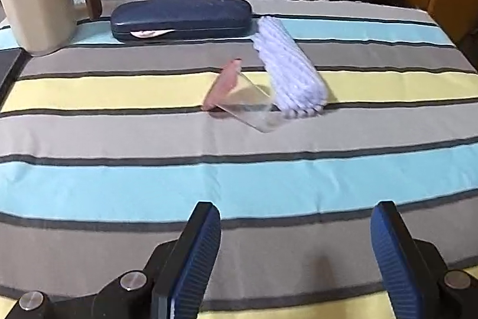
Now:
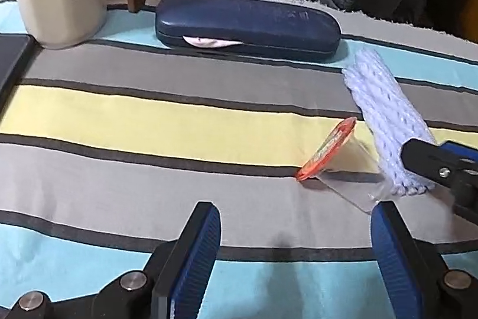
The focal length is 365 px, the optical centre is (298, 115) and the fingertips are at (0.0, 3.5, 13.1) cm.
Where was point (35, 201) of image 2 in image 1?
[26, 145]
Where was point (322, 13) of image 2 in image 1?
out of view
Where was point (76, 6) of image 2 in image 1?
[53, 22]
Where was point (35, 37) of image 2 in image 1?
[25, 49]
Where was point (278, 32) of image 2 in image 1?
[199, 18]
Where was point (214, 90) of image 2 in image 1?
[153, 65]
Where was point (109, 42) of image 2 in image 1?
[79, 45]
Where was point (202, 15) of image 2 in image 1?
[143, 14]
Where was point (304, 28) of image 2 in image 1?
[220, 12]
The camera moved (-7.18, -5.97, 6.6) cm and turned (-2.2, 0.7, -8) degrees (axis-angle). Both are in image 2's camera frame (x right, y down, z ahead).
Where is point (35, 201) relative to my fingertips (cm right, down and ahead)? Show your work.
In image 1: (26, 145)
Lens distortion: too large to triangulate
Depth by eye ≈ 15.3 cm
Right of the camera ≈ -14.0 cm
Down from the camera ≈ 4.6 cm
From the fingertips = (right, down, depth) - fingertips = (-14.0, 4.6, 15.3) - (0.0, 3.5, 13.1) = (-14.0, 1.1, 2.2) cm
Is that point where the fingertips would close? no
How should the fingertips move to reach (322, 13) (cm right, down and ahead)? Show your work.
In image 1: out of view, so can't triangulate
Depth by eye ≈ 30.0 cm
Right of the camera ≈ 2.0 cm
Down from the camera ≈ -8.6 cm
From the fingertips = (right, down, depth) - fingertips = (2.0, -8.6, 30.0) - (0.0, 3.5, 13.1) = (2.0, -12.1, 16.9) cm
Is that point where the fingertips would close? no
